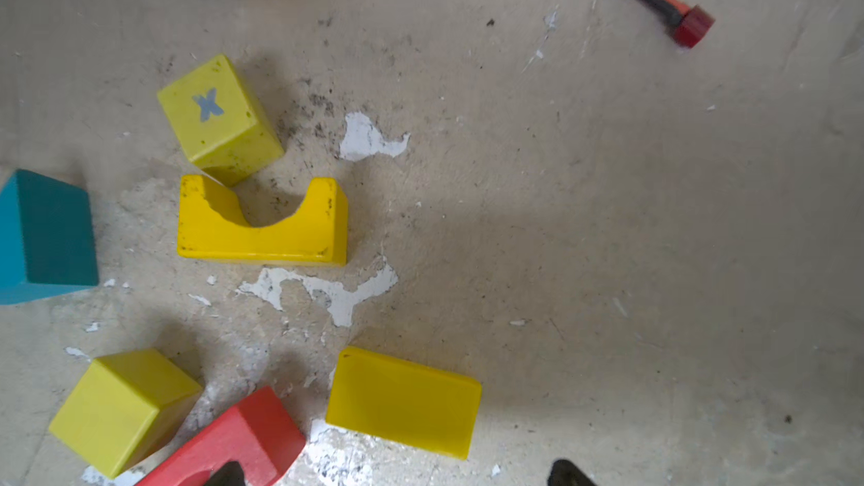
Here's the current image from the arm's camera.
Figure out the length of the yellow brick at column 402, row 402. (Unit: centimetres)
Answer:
I make the yellow brick at column 402, row 402 about 5.8cm.
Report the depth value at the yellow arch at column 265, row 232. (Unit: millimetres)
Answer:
Its depth is about 126mm.
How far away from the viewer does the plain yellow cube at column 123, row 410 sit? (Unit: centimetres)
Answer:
It's roughly 12.4cm from the lens.
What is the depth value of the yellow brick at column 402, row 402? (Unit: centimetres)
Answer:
I'd say 13.7cm.
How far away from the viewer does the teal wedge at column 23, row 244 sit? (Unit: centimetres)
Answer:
I'd estimate 12.7cm.
